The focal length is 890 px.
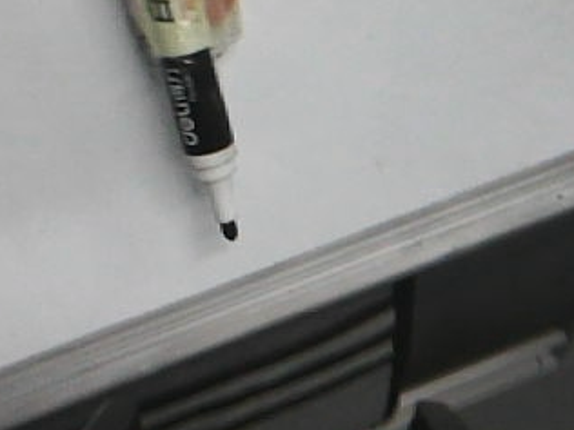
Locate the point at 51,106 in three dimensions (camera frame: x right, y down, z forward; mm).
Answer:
(-65, -30, 248)

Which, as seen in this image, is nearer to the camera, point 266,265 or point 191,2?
point 191,2

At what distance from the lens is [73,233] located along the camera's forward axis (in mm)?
265

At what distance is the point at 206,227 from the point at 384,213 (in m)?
0.059

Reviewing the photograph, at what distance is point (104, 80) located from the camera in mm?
249

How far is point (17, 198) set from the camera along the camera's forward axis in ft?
0.840

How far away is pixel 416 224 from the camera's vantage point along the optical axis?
294mm

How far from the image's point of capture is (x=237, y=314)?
0.288 m

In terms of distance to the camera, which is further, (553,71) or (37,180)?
(553,71)

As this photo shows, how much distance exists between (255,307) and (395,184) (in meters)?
0.060

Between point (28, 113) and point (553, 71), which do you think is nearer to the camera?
point (28, 113)

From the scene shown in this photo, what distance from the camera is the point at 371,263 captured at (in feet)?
0.964

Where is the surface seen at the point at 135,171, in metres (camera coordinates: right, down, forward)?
(-0.045, -0.013, 0.262)

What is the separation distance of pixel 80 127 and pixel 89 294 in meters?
0.054

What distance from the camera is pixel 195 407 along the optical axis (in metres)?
0.454

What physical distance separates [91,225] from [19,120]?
3.8cm

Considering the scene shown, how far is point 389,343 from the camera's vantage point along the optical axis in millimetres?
490

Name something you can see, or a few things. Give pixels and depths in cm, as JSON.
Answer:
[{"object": "rail", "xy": [438, 225], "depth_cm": 29.5}]
